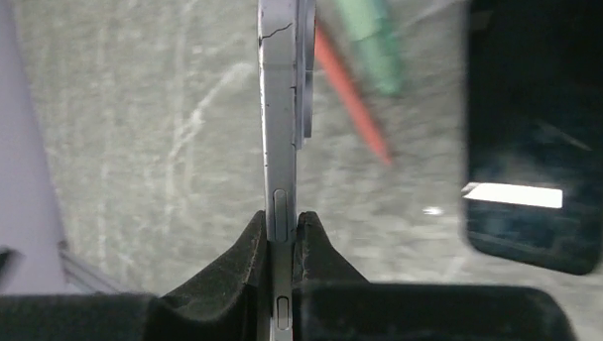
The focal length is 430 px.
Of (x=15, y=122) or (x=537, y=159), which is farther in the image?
(x=15, y=122)

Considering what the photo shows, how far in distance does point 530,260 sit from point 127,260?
19.90 inches

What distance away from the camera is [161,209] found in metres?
0.486

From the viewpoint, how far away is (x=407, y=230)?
0.940ft

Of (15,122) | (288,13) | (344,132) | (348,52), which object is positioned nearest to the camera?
(288,13)

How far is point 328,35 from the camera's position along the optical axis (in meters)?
0.282

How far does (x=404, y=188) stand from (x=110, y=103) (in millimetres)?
367

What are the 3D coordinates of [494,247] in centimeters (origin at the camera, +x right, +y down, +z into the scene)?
(11.0, 4.4, 24.4)

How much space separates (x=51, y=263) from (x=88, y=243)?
5.36 inches

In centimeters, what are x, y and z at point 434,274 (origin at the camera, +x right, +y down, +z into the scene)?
(8.8, 6.8, 28.3)

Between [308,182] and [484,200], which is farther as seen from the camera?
[308,182]

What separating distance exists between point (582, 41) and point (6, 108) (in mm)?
715

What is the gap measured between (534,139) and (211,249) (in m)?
0.324

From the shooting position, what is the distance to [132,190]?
0.516m

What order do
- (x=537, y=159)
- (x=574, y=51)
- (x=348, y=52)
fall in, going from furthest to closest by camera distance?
(x=348, y=52)
(x=537, y=159)
(x=574, y=51)

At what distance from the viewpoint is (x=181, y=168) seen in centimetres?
43.6

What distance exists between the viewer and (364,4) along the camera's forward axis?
0.248 meters

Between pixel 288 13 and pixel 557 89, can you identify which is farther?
pixel 557 89

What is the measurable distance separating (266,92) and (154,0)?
13.82 inches

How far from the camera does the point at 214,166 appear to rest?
401 millimetres

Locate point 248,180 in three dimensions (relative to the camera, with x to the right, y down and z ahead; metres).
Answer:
(-0.046, 0.009, 0.376)

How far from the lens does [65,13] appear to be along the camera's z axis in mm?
503

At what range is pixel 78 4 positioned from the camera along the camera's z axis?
1.565 ft
